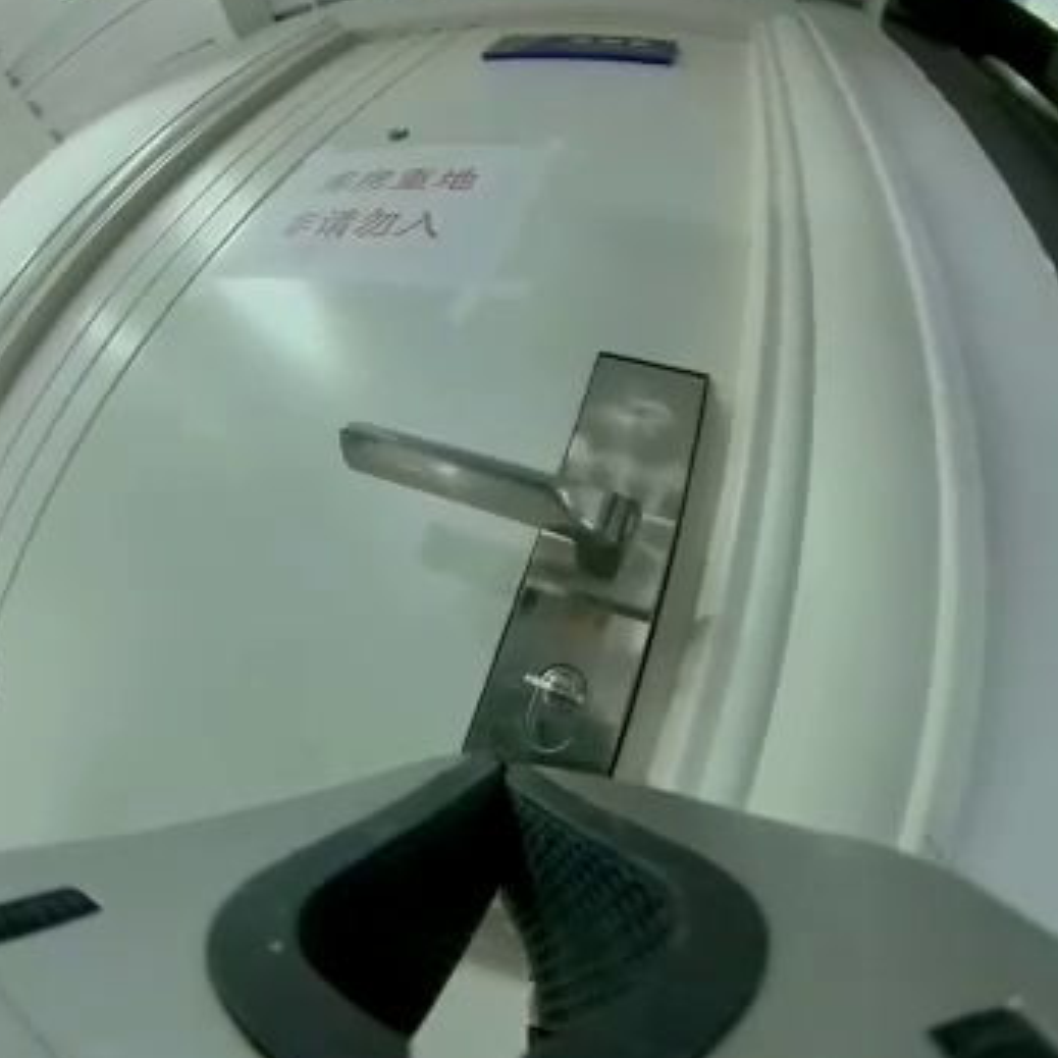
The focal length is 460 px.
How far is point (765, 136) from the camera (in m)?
0.340
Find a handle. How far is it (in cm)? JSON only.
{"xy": [576, 512], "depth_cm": 18.0}
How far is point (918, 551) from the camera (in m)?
0.169
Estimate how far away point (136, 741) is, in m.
0.227
